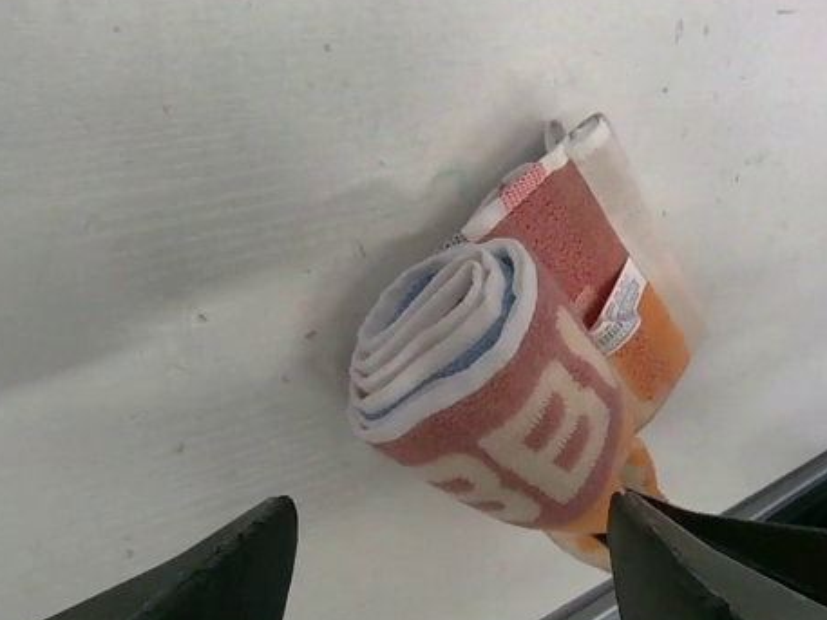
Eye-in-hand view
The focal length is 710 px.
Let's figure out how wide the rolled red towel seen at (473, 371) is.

Best guess: 9.1cm.

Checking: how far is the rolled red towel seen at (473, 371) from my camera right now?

That's 17.9cm.

